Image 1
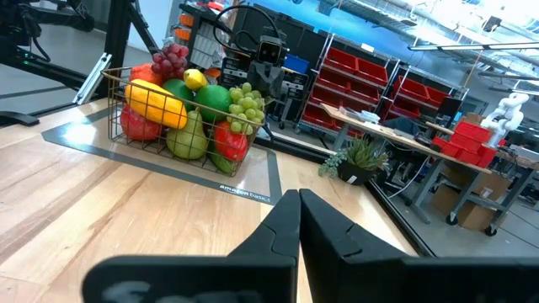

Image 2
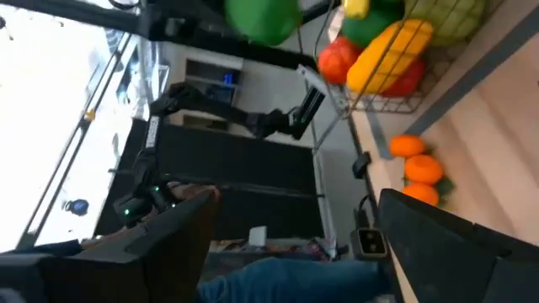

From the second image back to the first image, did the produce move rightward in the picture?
no

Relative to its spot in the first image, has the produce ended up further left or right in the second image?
right

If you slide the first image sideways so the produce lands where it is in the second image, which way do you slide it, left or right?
right

